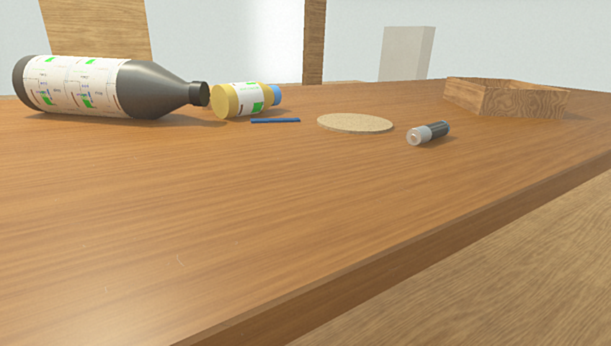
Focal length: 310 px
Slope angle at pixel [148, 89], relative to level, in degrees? 78 deg
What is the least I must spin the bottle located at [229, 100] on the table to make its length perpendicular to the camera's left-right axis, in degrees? 43 deg
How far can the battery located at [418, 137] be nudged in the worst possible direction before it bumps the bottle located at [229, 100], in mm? 196 millimeters
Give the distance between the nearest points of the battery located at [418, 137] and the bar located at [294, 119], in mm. 139 millimeters
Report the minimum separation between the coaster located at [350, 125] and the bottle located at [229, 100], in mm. 70 millimeters
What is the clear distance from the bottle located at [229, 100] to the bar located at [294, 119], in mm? 18 millimeters
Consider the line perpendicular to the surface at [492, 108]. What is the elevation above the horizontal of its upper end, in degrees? 0 deg
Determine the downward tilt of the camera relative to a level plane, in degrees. 23 deg
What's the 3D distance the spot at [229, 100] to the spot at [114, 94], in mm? 126 millimeters
